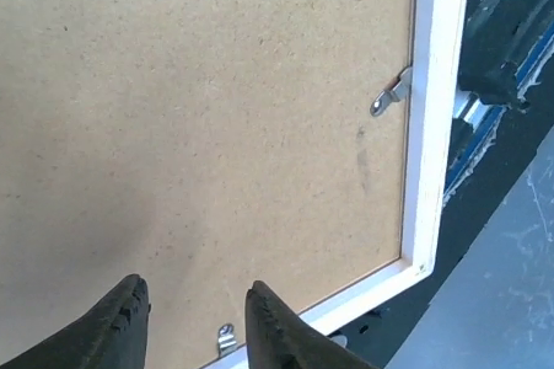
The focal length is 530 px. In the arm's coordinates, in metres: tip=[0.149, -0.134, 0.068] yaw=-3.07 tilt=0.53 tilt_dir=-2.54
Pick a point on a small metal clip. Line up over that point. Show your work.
Small metal clip: pixel (394, 94)
Going straight down, the gripper lands at: (143, 216)
Gap right in the image ≈ 0.101 m
Gap up in the image ≈ 0.026 m
Image right, in the arm's axes = (cos(yaw), sin(yaw)) = (cos(-3.07), sin(-3.07)) = (-0.997, -0.072)
Image up, in the arm's axes = (-sin(yaw), cos(yaw)) = (0.072, -0.997)
Move = gap right * image right + gap up * image up = 0.101 * (-0.997, -0.072) + 0.026 * (0.072, -0.997) = (-0.099, -0.033) m
Target = tip + move = (0.149, -0.134) + (-0.099, -0.033) = (0.050, -0.167) m
Length of the move = sqrt((-0.099)^2 + (-0.033)^2) = 0.104 m
Lined up before moving (within 0.02 m)? 0.104 >= 0.02, so no
